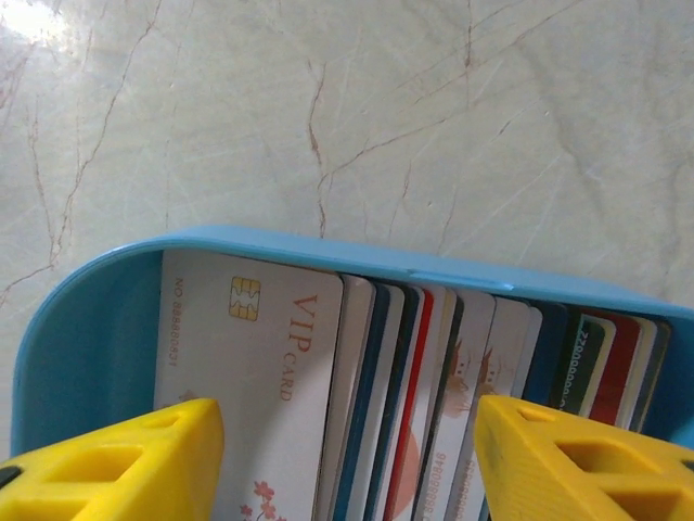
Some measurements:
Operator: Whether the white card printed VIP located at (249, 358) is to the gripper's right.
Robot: nope
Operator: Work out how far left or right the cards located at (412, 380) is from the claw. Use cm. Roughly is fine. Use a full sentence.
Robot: To be in line with the cards located at (412, 380), the fingertips should slide 2 cm right.
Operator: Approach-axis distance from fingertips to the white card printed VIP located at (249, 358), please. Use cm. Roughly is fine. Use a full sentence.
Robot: Looking down the gripper's axis, the fingertips are behind the white card printed VIP located at (249, 358) by 3 cm.
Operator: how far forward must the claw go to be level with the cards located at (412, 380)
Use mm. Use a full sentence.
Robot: Looking down the gripper's axis, the fingertips are behind the cards located at (412, 380) by 25 mm.
